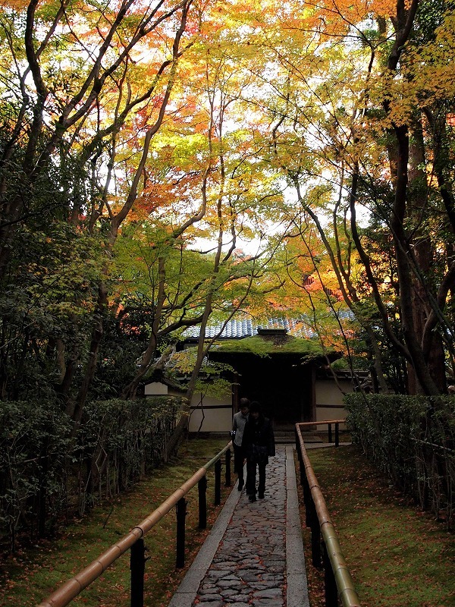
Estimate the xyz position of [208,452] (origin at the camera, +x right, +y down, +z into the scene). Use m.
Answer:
(-0.56, 4.51, 17.22)

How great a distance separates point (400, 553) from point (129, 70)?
8778mm

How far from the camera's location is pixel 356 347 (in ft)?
53.0

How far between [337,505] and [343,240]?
6773 mm

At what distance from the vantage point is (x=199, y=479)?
24.7ft

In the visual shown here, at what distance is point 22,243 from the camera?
23.0 feet

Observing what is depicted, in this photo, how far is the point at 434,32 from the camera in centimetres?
766

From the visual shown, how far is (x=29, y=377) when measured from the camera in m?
7.84

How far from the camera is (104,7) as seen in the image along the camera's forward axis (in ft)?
29.7

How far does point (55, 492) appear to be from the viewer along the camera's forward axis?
7184mm

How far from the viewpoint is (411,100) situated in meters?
7.24

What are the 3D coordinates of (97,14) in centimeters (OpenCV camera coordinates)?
(-213, -474, 931)

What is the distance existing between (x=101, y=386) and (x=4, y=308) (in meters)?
5.26

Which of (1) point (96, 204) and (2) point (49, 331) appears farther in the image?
(1) point (96, 204)

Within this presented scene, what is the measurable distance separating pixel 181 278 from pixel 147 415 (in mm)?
3070

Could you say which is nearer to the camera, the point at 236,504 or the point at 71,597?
the point at 71,597

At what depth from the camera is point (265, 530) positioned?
768cm

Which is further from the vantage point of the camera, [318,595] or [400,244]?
[400,244]

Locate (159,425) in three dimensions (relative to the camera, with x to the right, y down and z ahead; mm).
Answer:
(-1652, 2963, 13844)

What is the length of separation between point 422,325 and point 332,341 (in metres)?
5.75

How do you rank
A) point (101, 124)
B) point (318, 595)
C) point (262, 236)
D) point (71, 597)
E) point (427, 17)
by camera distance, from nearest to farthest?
point (71, 597), point (318, 595), point (427, 17), point (101, 124), point (262, 236)

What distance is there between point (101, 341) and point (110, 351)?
1.38 ft

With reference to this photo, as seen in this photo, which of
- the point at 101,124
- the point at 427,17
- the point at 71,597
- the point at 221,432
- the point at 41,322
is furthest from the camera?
the point at 221,432
